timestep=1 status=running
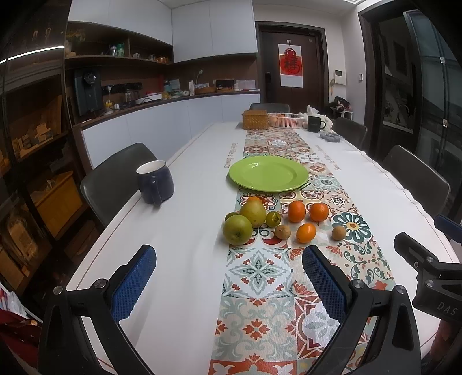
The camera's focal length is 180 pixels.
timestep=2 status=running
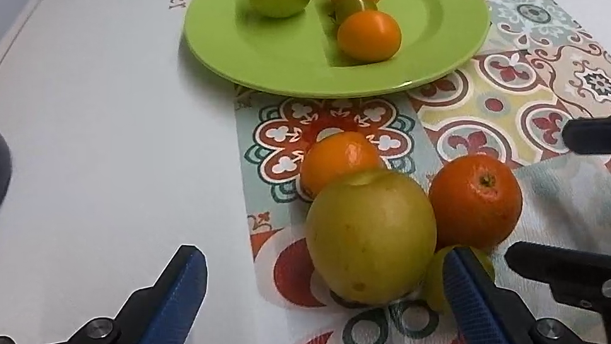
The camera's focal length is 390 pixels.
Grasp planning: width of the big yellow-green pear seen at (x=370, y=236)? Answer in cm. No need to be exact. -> 4 cm
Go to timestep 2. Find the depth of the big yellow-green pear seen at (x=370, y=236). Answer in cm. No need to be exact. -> 12 cm
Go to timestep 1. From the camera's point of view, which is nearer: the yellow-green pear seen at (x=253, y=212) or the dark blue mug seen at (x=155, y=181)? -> The yellow-green pear
